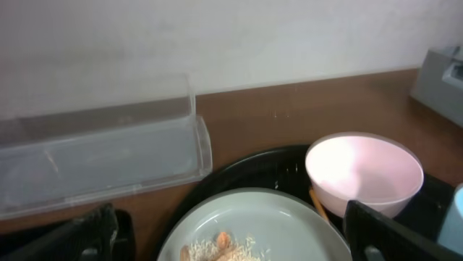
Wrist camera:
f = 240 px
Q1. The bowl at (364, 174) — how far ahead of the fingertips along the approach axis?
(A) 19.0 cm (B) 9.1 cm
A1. A

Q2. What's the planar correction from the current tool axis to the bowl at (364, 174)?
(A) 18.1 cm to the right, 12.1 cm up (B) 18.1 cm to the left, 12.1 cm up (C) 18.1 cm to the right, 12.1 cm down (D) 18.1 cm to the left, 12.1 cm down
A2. C

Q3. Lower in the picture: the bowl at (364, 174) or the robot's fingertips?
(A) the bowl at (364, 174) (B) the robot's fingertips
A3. B

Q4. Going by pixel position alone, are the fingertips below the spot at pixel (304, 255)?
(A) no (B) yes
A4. A

